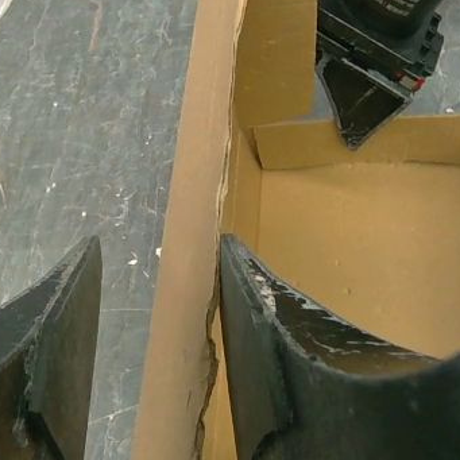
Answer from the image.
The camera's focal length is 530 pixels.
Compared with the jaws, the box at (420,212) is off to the right.
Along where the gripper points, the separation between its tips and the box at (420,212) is 161 mm.
